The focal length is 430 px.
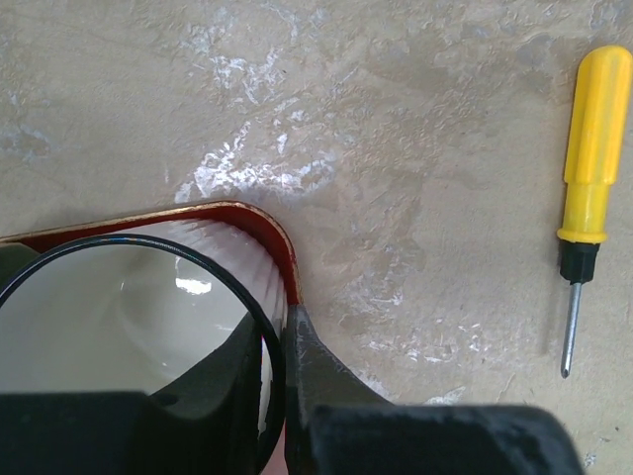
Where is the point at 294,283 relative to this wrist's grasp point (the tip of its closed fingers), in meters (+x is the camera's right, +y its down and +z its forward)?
(0.002, -0.004, 0.057)

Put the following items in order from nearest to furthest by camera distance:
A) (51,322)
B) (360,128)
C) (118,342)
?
(51,322), (118,342), (360,128)

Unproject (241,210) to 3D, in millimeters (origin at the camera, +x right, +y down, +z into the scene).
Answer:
(-33, -12, 188)

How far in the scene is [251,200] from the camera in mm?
206

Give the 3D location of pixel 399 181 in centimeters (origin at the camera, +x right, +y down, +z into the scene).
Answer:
(3.9, -2.6, 20.2)

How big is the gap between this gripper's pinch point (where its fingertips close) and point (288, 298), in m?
0.061

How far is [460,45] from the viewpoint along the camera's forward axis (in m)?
0.190

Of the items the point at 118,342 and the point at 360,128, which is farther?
the point at 360,128

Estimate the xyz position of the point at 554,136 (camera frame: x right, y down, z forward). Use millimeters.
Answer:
(108, -46, 196)

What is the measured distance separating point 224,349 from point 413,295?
0.132 metres

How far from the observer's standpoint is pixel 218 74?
195 millimetres

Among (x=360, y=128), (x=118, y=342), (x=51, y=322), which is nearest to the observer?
(x=51, y=322)

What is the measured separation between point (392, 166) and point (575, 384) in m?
0.146

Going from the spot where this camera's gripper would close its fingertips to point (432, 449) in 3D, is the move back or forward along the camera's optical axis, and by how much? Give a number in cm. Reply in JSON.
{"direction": "back", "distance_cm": 11.6}

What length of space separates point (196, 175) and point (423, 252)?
0.117 meters

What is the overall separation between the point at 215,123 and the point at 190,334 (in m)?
0.101

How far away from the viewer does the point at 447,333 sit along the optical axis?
216 millimetres

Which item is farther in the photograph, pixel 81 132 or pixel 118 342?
pixel 81 132

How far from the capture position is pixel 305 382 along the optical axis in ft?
0.268

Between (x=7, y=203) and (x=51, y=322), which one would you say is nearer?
(x=51, y=322)

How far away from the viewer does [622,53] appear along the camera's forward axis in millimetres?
174

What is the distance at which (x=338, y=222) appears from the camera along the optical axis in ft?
0.679

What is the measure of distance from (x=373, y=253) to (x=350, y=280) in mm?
17

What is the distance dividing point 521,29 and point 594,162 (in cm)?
6.6

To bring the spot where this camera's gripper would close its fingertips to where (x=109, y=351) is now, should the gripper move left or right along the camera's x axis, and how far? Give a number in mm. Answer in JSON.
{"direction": "left", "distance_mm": 72}

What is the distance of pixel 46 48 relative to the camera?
19.5 centimetres

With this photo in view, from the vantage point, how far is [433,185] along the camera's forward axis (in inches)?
7.95
